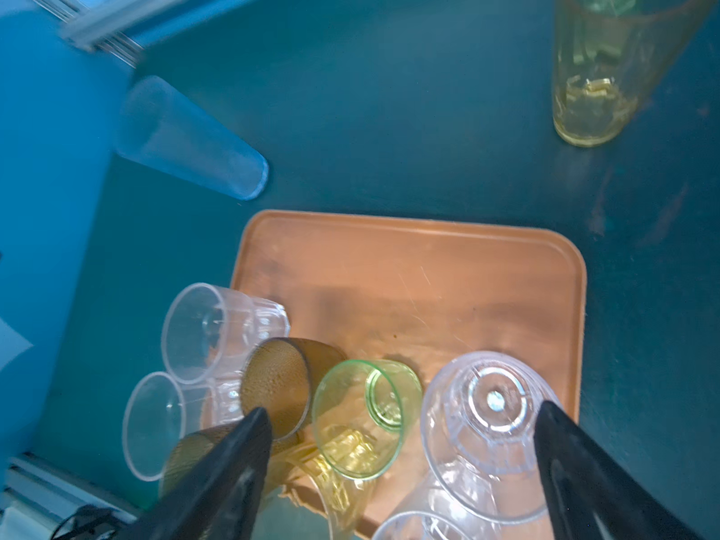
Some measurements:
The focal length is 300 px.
**Is the tool tip left of the frosted tumbler at 172,137?
1. Yes
2. No**
2

**Guess how far the orange tray at 412,291 is from the lens.
1. 30 centimeters
2. 64 centimeters
3. 136 centimeters
4. 290 centimeters**
1

**How far do you have to raise or lower the gripper, in its own frame, to point straight at the frosted tumbler at 172,137?
1. 4 centimeters down
2. 4 centimeters up**
2

**Please report the left/right offset of the orange tray at 412,291 from the gripper.
1. 2 centimeters to the right
2. 2 centimeters to the left**
1

**How far past the fingertips, in the pointing direction, is the frosted tumbler at 172,137?
1. 16 centimeters
2. 25 centimeters**
2

